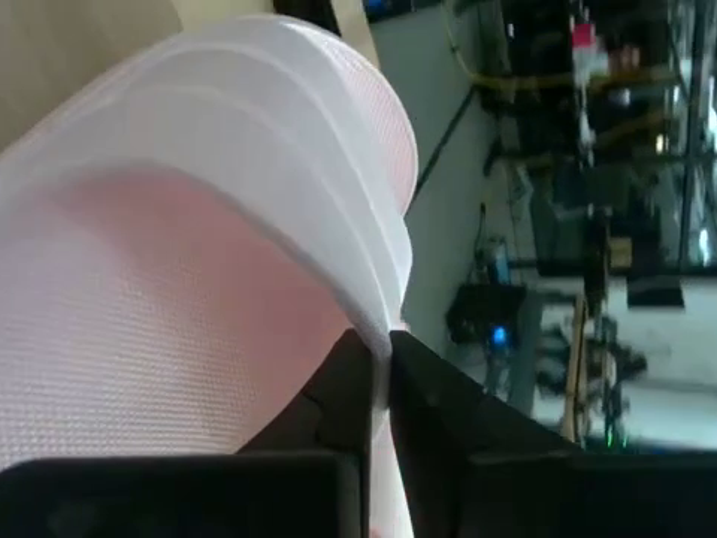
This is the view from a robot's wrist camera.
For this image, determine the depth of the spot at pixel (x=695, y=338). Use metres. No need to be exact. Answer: 3.69m, roughly.
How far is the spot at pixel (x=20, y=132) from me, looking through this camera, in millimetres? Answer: Its depth is about 122mm.
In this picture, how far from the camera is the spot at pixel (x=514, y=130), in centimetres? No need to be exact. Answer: The camera is 426cm from the spot at pixel (x=514, y=130).
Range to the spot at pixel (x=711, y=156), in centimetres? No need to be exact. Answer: That's 370cm.
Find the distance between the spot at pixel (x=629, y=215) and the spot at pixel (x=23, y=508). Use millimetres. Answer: Estimated: 4537mm.
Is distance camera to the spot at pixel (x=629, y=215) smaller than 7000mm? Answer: Yes.
